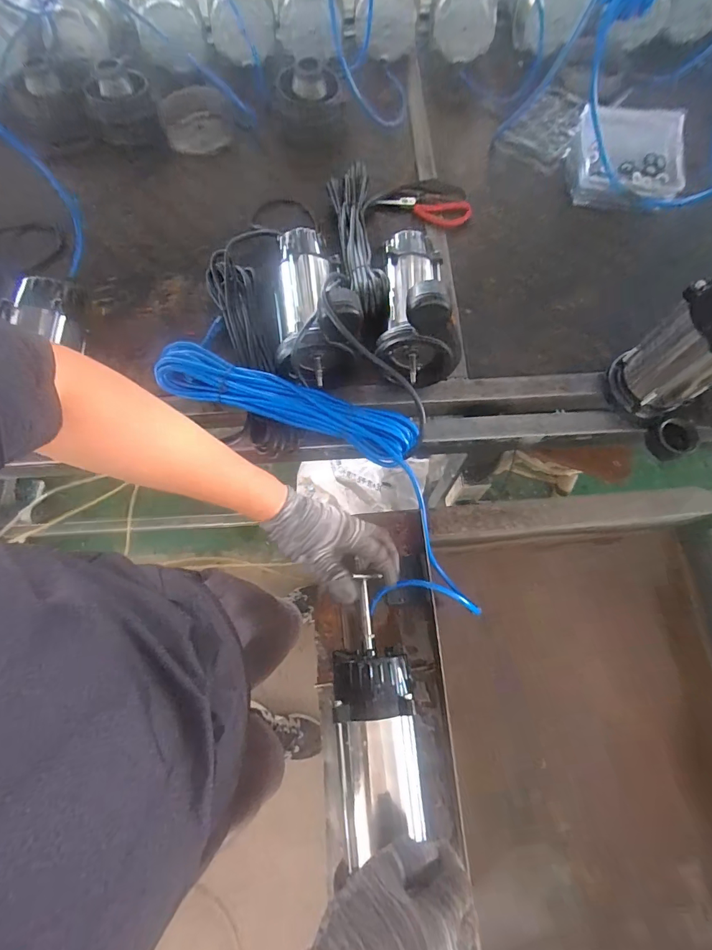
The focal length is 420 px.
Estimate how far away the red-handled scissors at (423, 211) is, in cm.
76.3
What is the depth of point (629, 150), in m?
0.71
